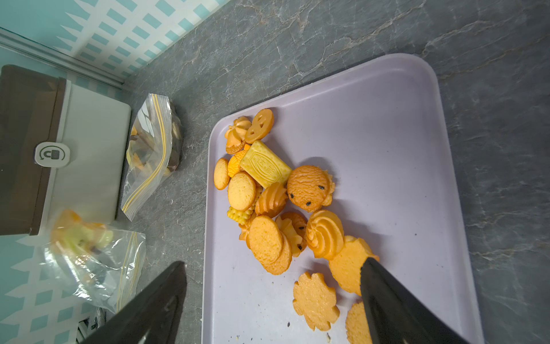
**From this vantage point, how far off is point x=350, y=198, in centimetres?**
18 centimetres.

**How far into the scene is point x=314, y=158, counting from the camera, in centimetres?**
21 centimetres.

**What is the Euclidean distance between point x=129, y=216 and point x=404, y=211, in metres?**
0.33 metres.

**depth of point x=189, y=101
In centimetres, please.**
38 centimetres.

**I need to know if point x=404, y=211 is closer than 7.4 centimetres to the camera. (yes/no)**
No.

